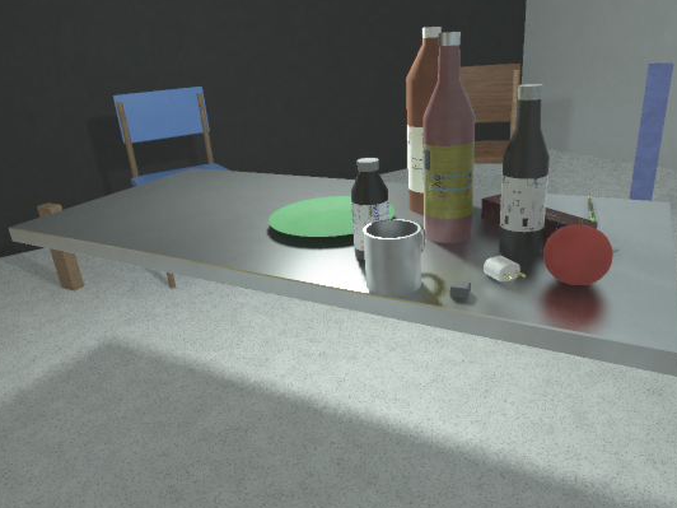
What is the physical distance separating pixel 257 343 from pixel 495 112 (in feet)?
5.733

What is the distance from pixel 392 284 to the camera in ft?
2.094

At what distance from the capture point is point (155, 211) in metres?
1.064

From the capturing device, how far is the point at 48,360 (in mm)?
1914

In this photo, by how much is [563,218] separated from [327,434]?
37.76 inches

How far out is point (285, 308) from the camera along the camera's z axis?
7.050 ft

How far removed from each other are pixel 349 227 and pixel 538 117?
13.84 inches

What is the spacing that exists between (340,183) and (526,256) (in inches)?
21.39

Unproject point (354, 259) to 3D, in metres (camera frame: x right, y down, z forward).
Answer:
(0.024, 0.007, 0.762)

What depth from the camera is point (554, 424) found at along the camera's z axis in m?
1.410

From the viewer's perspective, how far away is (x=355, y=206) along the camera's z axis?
72.9cm

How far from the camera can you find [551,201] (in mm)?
941

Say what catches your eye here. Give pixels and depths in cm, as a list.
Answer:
- bottle (368,201): 71.6 cm
- plate (317,217): 94.4 cm

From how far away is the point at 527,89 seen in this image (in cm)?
64.8

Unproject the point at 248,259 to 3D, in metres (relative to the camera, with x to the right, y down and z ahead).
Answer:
(-0.137, 0.008, 0.792)

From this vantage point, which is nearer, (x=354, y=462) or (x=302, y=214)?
(x=302, y=214)

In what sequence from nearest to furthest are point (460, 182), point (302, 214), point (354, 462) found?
1. point (460, 182)
2. point (302, 214)
3. point (354, 462)
